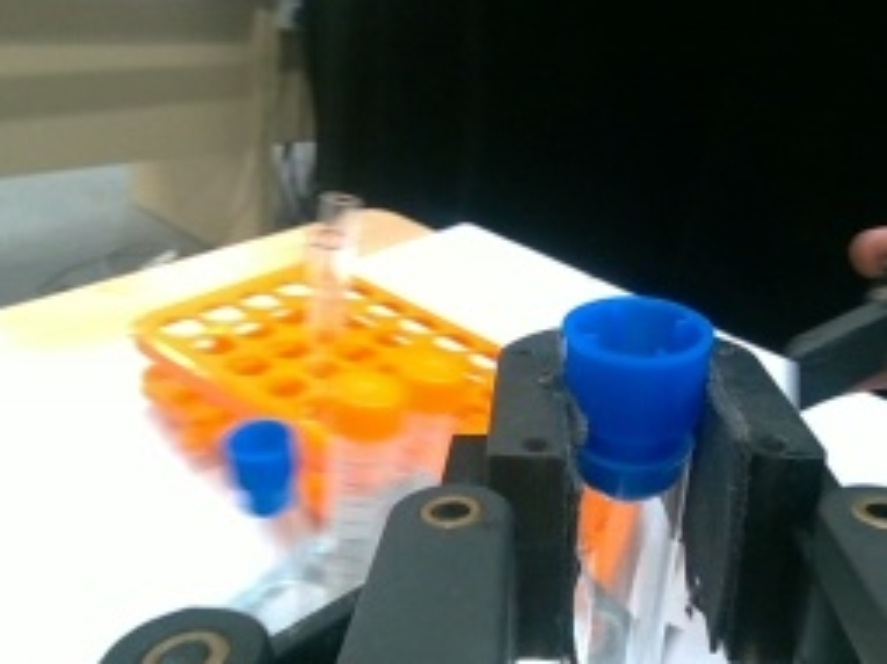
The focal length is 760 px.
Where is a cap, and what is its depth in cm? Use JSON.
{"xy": [641, 411], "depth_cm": 9.5}
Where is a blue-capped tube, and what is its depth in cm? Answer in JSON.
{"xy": [617, 599], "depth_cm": 11.0}
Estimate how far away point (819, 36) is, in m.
1.00
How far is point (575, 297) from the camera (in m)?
0.56
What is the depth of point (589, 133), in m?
1.26
